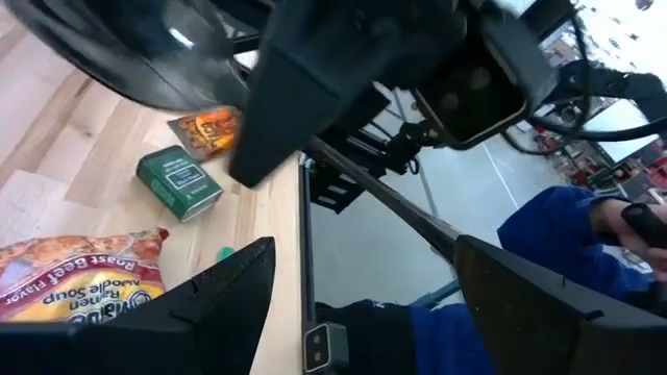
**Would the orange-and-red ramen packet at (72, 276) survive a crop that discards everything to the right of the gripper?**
yes

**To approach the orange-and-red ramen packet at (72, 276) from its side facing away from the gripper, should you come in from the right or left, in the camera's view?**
left

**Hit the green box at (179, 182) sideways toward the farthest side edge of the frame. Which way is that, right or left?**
right

